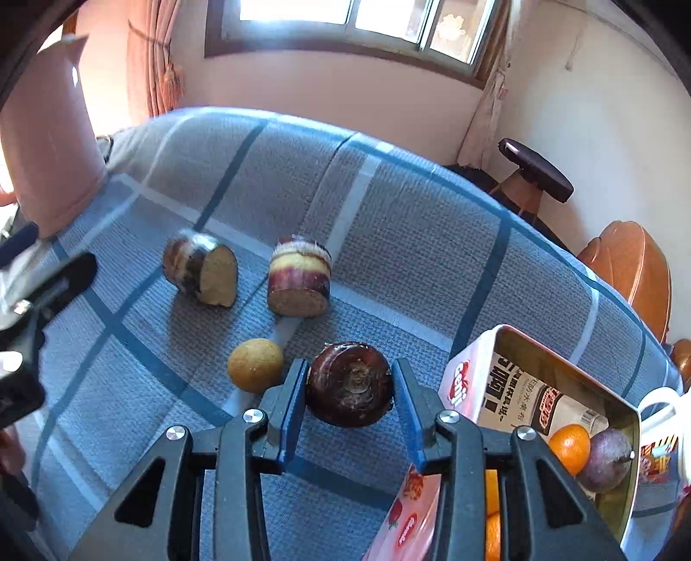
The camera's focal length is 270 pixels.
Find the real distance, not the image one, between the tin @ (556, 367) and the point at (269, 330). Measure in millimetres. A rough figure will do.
Approximately 177 mm.
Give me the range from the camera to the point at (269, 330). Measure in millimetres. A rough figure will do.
Approximately 148 mm.
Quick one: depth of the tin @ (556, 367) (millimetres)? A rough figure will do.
Approximately 122 mm.
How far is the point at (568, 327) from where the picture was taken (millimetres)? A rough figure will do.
Approximately 149 mm.
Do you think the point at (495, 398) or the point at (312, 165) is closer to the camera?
The point at (495, 398).
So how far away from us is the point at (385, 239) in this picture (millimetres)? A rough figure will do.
Approximately 170 mm.
